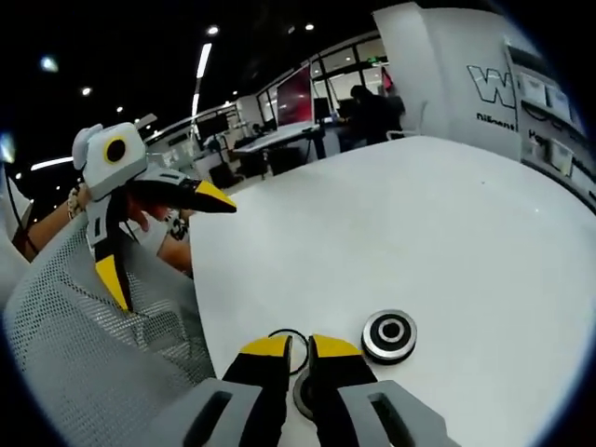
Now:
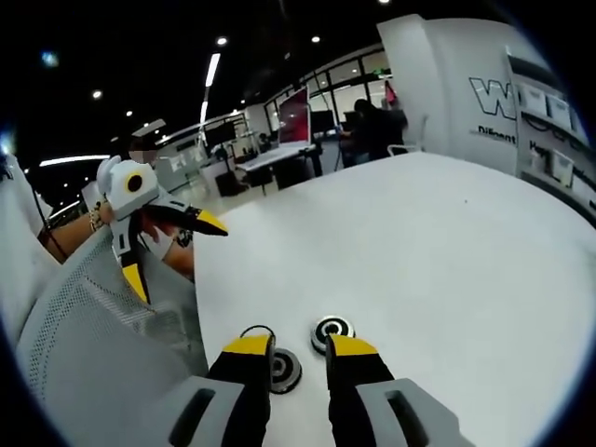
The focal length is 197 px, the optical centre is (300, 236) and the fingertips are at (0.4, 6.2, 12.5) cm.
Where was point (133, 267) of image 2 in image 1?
[109, 259]
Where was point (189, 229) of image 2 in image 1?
[185, 213]
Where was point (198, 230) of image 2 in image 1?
[198, 208]
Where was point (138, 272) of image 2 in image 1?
[114, 265]
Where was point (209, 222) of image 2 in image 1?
[212, 194]
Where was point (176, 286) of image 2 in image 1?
[172, 283]
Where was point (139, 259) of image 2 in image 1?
[119, 250]
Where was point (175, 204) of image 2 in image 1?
[167, 177]
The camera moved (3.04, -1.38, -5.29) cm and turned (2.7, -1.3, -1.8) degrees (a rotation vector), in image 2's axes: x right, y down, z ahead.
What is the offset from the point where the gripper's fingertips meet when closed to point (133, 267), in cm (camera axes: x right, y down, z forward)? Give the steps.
In image 1: (109, 259)
Lens distortion: too large to triangulate
Depth by eye ≈ 15.7 cm
Right of the camera ≈ -18.4 cm
Down from the camera ≈ 3.4 cm
Offset = (right, down, depth) − fingertips = (-18.4, 3.4, 15.7) − (0.4, 6.2, 12.5) = (-18.8, -2.8, 3.2) cm
Between the fingers? no
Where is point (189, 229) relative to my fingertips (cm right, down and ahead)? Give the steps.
In image 1: (185, 213)
Lens distortion: too large to triangulate
Depth by eye ≈ 24.0 cm
Right of the camera ≈ -15.2 cm
Down from the camera ≈ -1.0 cm
Offset = (right, down, depth) − fingertips = (-15.2, -1.0, 24.0) − (0.4, 6.2, 12.5) = (-15.6, -7.2, 11.5) cm
Between the fingers? no
